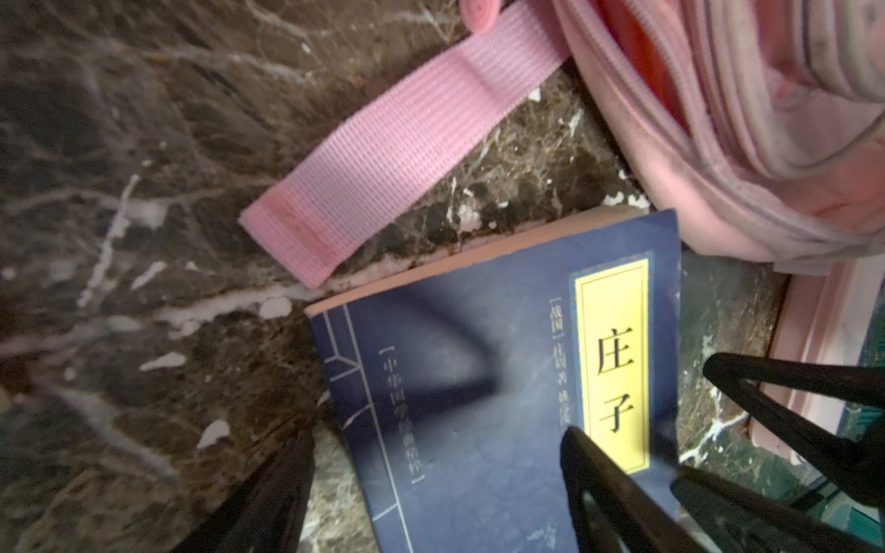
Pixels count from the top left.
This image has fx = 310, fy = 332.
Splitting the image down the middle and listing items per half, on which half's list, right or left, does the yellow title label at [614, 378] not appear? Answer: left
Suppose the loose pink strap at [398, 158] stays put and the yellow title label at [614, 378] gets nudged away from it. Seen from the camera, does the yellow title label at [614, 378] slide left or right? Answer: right
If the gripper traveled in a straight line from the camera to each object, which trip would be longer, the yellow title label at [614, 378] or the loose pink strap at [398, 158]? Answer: the yellow title label
